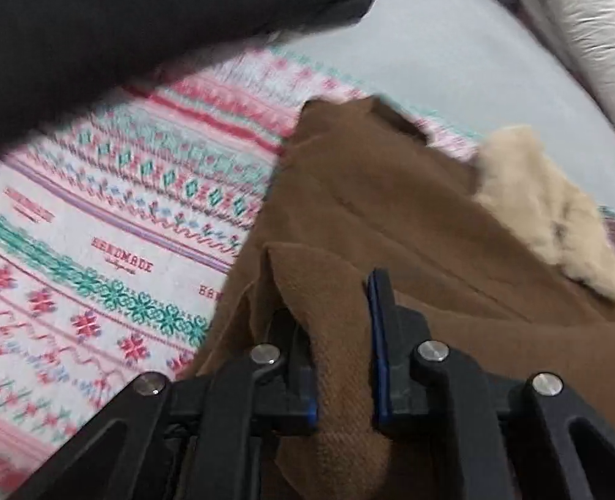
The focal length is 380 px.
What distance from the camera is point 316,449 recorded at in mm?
81

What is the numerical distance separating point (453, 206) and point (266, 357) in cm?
20.1

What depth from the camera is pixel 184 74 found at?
274 millimetres

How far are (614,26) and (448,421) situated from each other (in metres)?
1.323

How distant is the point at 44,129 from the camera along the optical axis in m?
0.200

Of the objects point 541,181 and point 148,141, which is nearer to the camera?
point 148,141

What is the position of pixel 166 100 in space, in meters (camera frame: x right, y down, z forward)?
(-0.107, -0.107, 0.254)

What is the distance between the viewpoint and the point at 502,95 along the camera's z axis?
1.694 feet

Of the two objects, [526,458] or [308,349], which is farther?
[308,349]

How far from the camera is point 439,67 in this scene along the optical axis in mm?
467

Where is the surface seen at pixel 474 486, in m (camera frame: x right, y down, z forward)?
(0.026, 0.040, 0.050)

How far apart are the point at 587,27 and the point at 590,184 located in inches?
29.67

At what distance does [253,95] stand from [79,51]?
14.8 centimetres

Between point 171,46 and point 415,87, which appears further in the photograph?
point 415,87

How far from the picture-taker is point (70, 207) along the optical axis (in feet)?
0.621

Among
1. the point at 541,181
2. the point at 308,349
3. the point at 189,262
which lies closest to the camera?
the point at 308,349

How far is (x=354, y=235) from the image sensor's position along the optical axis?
219 mm

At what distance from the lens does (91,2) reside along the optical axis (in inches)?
7.32

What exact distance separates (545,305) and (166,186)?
28.9 cm

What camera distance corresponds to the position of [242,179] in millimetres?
248

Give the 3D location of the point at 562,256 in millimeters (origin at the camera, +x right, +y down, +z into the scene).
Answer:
(231, 12, 295)

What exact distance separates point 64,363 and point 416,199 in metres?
0.228

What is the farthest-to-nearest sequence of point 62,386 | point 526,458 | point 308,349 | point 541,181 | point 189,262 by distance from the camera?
point 541,181 > point 189,262 > point 62,386 > point 308,349 > point 526,458
